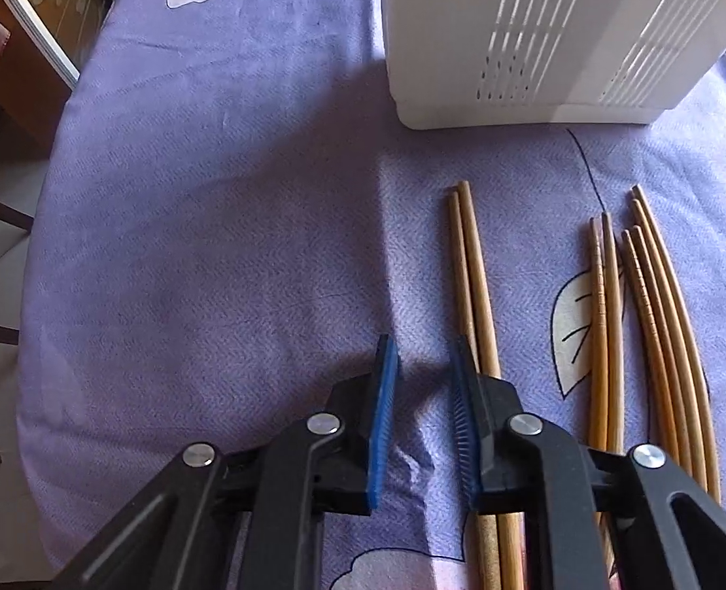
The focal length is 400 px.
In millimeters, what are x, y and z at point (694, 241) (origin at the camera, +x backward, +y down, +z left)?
(-131, -20, -144)

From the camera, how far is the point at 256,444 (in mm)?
132

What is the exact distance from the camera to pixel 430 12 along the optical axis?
0.090 meters

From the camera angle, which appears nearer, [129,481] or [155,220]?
[129,481]

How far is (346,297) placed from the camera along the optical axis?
0.140m

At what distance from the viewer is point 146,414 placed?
137 millimetres

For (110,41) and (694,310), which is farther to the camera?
(110,41)

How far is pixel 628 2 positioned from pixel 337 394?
0.139m

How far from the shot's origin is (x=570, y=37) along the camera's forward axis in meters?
0.094

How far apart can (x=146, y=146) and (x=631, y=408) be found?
23.7cm

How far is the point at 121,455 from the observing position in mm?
134

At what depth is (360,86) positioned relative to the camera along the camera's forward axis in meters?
0.160

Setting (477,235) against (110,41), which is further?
(110,41)

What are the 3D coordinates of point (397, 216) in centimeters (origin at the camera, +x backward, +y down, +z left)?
(-14.4, -2.8, -1.3)

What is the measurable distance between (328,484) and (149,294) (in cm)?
11.4

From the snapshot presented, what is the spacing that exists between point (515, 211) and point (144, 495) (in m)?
0.146

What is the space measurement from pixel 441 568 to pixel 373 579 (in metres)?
0.024

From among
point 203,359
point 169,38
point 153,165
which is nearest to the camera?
point 203,359

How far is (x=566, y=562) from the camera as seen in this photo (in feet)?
0.148

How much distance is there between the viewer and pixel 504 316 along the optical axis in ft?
0.438

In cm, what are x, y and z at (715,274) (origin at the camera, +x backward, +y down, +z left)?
(-12.7, -0.4, -15.4)

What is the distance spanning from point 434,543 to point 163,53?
0.267 metres

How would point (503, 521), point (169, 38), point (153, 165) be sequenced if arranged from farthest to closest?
point (169, 38)
point (153, 165)
point (503, 521)
